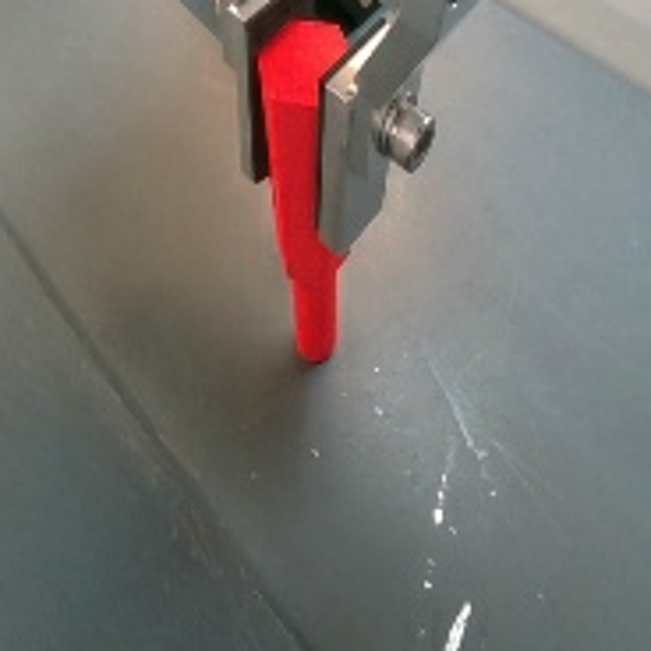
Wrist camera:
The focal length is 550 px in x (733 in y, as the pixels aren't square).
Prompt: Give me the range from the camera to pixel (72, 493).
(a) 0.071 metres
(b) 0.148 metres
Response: b

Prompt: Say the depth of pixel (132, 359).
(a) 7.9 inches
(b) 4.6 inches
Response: a

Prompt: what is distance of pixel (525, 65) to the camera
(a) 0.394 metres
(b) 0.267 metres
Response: b

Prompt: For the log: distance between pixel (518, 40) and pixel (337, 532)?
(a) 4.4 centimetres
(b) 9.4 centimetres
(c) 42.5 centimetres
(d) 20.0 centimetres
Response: d

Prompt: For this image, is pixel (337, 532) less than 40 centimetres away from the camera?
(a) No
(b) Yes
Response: b

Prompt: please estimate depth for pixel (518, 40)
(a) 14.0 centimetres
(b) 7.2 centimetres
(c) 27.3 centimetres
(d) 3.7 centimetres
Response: c

